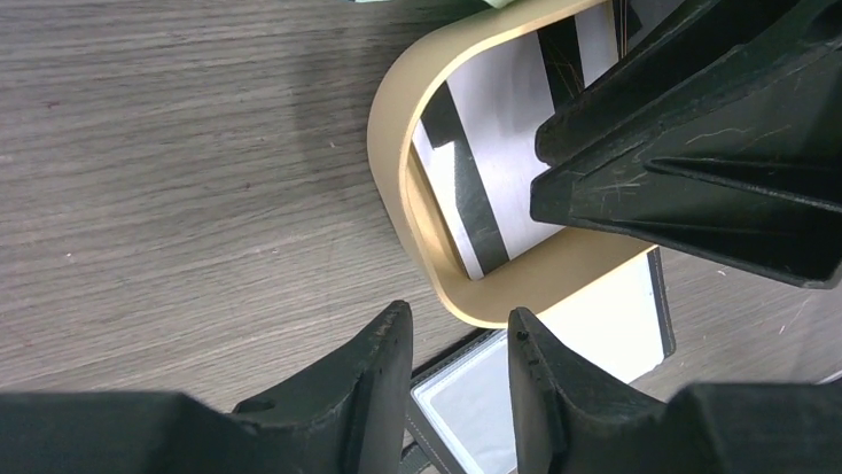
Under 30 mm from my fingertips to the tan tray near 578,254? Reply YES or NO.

NO

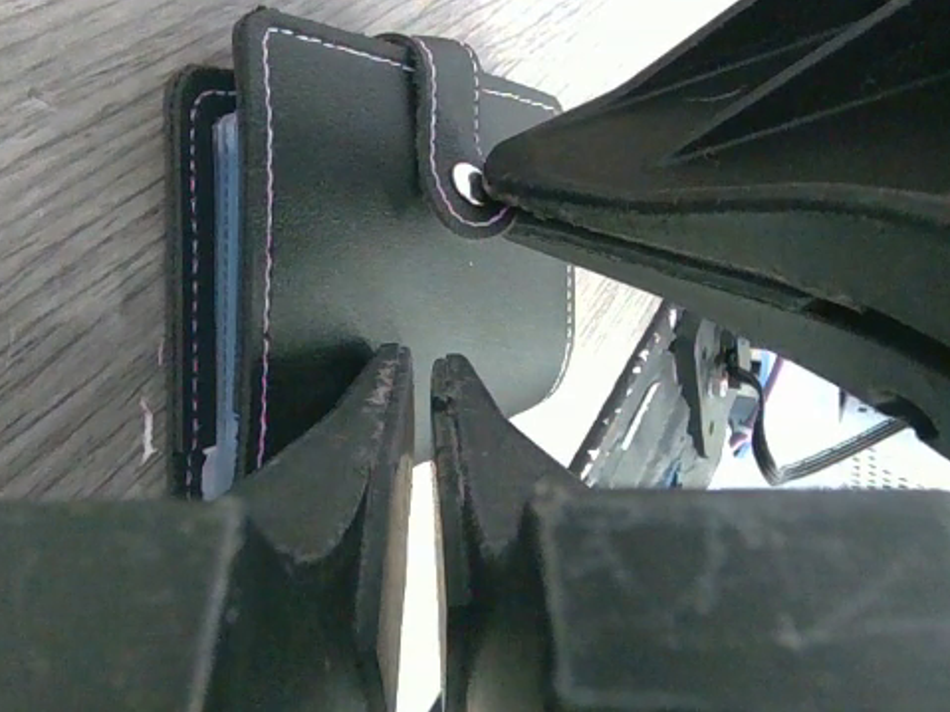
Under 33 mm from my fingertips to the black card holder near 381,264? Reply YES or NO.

YES

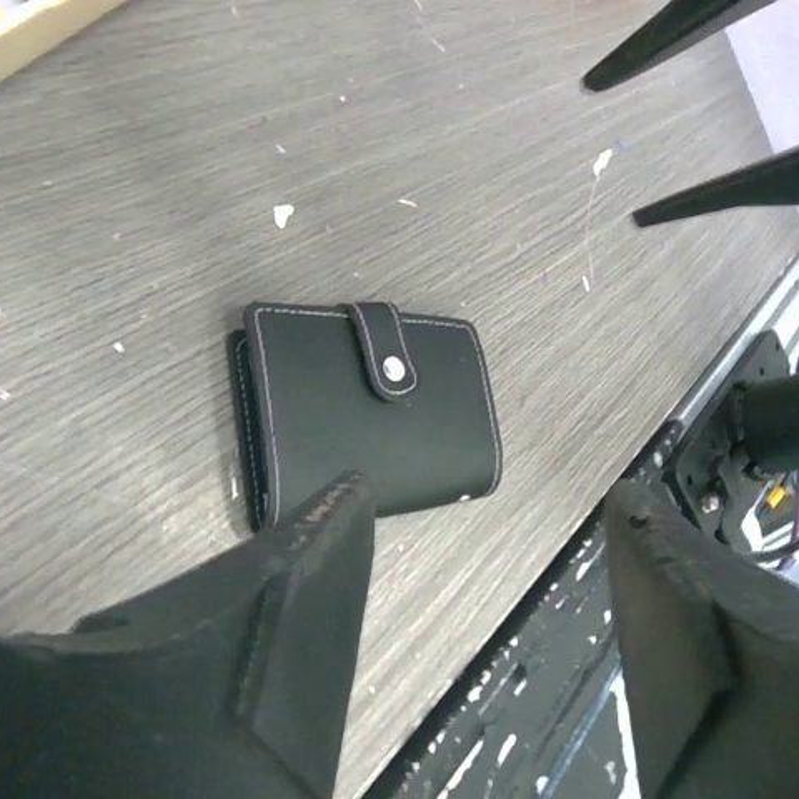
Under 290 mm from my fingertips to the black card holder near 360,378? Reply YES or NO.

YES

